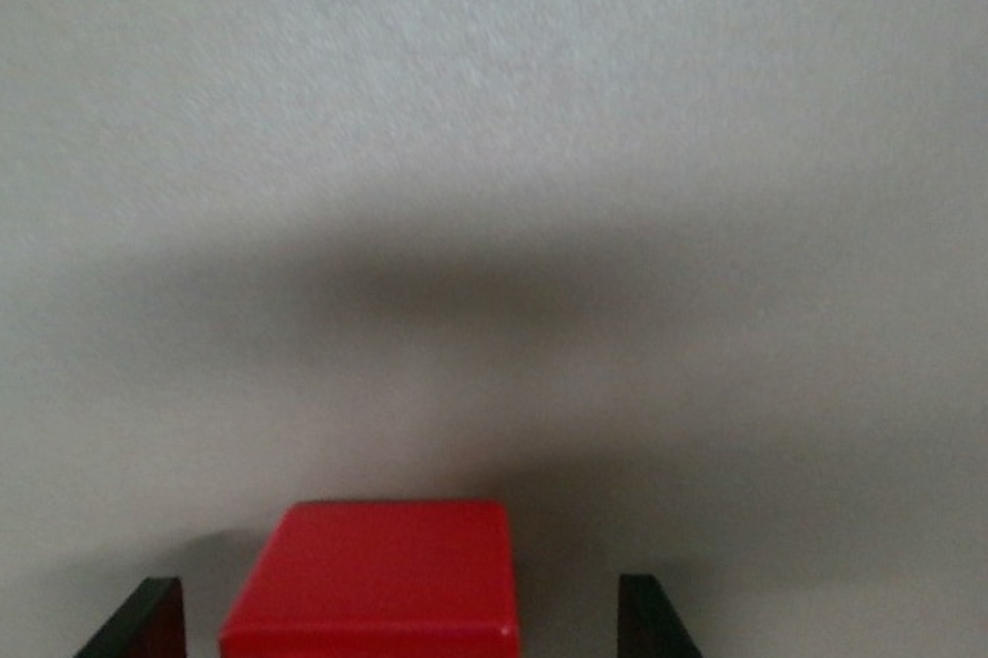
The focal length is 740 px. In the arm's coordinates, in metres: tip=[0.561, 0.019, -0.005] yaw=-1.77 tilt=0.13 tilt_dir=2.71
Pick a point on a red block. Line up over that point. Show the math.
Red block: at (371, 620)
Where the gripper would land: (402, 593)
Gap right in the image ≈ -0.001 m
Gap up in the image ≈ 0.020 m, ignoring height (the point only appears below the landing spot because of the viewpoint)
Image right, in the arm's axes = (cos(yaw), sin(yaw)) = (cos(-1.77), sin(-1.77)) = (-0.198, -0.980)
Image up, in the arm's axes = (-sin(yaw), cos(yaw)) = (0.980, -0.198)
Move = gap right × image right + gap up × image up = -0.001 × (-0.198, -0.980) + 0.020 × (0.980, -0.198) = (0.020, -0.003) m
Target = tip + move = (0.561, 0.019) + (0.020, -0.003) = (0.581, 0.016) m
Length of the move = √(0.020² + (-0.003)²) = 0.02022 m
Already lined up (within 0.02 m)? 0.02022 ≥ 0.02, so no
